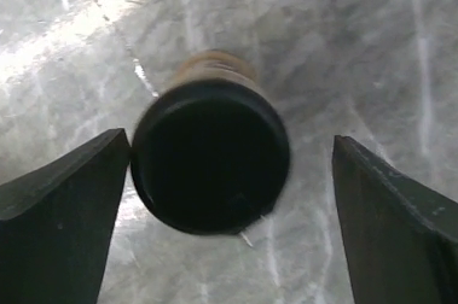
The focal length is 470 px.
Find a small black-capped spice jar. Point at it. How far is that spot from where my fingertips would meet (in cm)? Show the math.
Where the fingertips would meet: at (229, 143), depth ≈ 14.9 cm
Small black-capped spice jar: at (210, 147), depth ≈ 11.4 cm
Forward = object depth − fingertip depth = 11.4 − 14.9 = -3.5 cm
Right of the fingertips ≈ -0.3 cm
Down from the fingertips ≈ -0.3 cm
Distance = √(forward² + right² + down²) = √((-3.5)² + (-0.3)² + (-0.3)²) = 3.5 cm
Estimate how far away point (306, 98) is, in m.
0.223
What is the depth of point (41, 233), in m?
0.089
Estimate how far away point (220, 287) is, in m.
0.236
